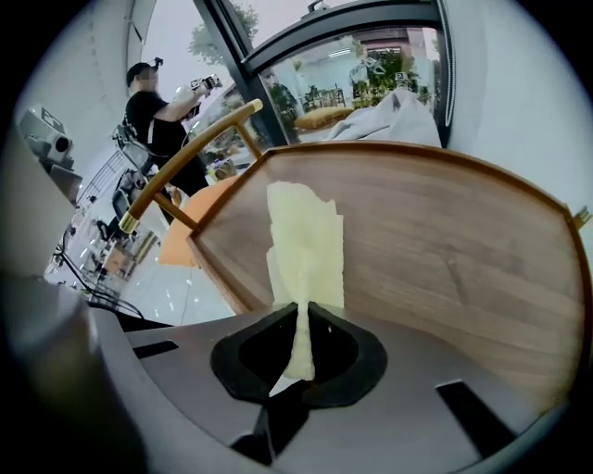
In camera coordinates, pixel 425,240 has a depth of 10 cm.
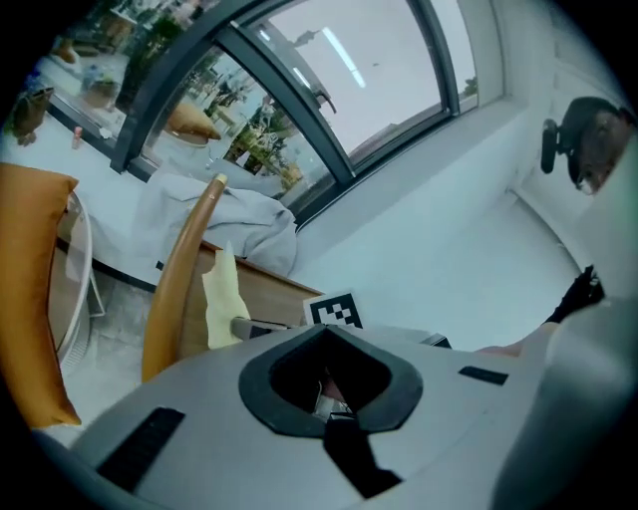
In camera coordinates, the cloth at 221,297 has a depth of 19 cm.
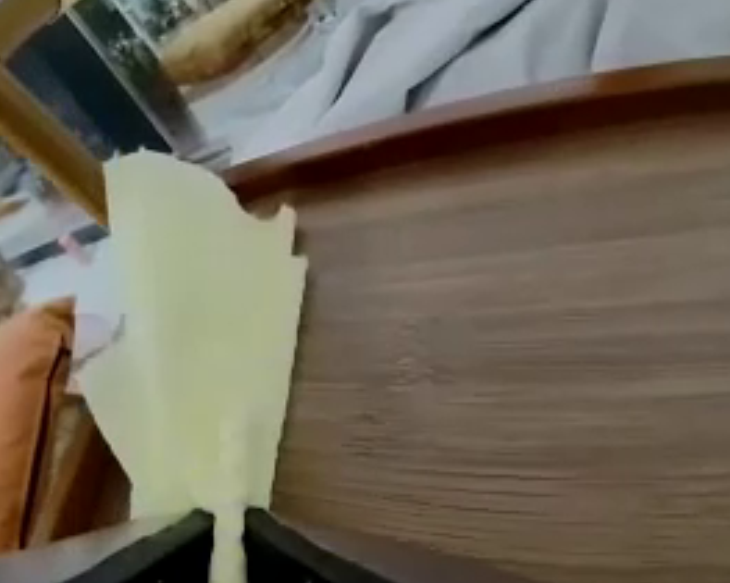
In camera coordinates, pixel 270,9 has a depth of 117 cm.
